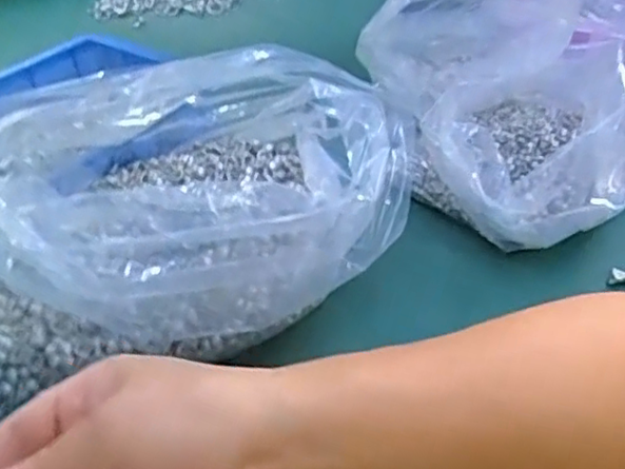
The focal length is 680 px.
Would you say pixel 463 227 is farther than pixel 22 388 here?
Yes

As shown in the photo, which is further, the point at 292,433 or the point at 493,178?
the point at 493,178

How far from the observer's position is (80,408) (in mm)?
276

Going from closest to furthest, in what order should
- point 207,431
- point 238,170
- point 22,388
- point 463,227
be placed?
point 207,431 < point 22,388 < point 238,170 < point 463,227

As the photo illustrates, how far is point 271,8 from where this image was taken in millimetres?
1088

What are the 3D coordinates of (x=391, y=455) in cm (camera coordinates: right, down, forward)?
(3.1, 8.7, 26.9)

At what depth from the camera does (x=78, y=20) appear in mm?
1036

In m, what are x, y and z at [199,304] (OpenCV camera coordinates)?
(-0.074, 0.046, 0.462)

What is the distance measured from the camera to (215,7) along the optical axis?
1043 mm

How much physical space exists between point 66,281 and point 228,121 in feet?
0.681

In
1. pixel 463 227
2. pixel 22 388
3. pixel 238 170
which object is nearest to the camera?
pixel 22 388

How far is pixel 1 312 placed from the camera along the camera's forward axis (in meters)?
0.490

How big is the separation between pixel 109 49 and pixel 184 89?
0.302 m

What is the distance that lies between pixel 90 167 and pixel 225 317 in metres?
0.201

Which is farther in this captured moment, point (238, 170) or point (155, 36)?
point (155, 36)

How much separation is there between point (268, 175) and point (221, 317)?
11.2cm

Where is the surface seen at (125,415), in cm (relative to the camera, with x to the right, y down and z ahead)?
(-6.6, 6.4, 25.1)

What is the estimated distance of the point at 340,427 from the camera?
264mm

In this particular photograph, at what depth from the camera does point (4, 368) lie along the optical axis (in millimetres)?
466

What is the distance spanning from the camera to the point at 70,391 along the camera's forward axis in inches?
10.95

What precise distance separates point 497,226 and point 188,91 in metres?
0.267

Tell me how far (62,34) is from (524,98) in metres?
0.706

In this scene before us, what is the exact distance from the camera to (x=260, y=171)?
51.3 centimetres
